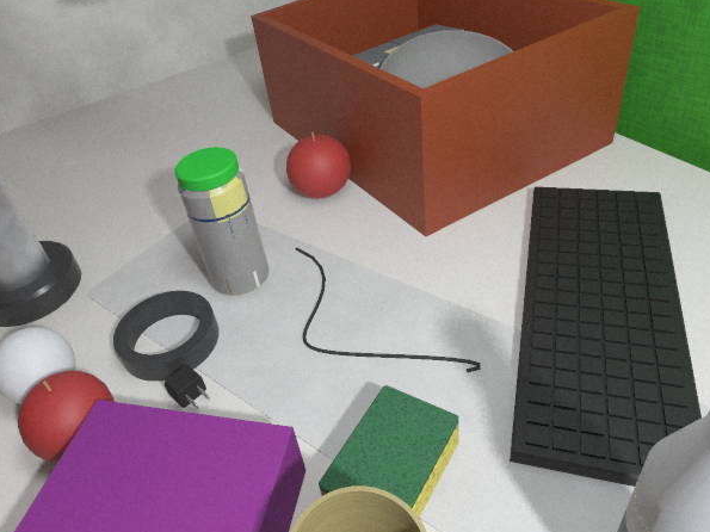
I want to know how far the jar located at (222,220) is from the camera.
21.6 in

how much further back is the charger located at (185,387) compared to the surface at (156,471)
4.2 in

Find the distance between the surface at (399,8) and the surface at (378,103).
15.7 in

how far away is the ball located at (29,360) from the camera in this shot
19.3 in

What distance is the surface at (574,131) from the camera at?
28.1 in

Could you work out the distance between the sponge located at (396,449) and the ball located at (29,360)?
13.0 in

